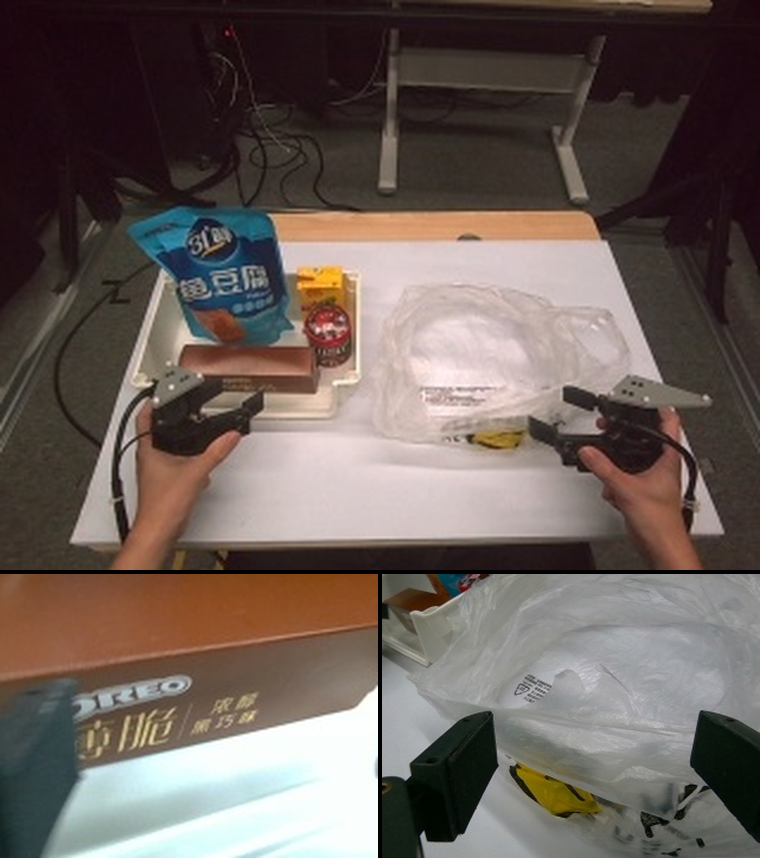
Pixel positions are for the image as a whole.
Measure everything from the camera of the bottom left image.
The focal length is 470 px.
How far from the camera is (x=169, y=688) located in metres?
0.130

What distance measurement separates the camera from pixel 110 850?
14.0 centimetres

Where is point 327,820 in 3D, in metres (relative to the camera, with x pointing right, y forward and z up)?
(0.048, 0.162, -0.036)

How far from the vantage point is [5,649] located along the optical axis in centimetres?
9.1

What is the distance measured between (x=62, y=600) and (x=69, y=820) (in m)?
0.070

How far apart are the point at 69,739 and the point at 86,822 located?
0.063 metres

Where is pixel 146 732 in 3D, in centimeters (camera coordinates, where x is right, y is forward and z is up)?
(-1.4, 14.7, -0.5)

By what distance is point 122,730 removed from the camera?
133 mm

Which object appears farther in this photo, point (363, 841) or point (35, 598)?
point (363, 841)

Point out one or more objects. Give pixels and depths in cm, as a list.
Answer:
- long brown cardboard box [54, 641]: 9.4 cm

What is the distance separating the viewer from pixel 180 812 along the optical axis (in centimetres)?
15.3

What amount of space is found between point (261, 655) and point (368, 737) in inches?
3.13

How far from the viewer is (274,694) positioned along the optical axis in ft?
0.511

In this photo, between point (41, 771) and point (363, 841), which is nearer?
point (41, 771)

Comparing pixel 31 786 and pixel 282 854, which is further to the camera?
pixel 282 854

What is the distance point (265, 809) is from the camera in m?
0.160

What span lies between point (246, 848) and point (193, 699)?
50mm

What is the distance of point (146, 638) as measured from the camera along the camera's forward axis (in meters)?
0.106
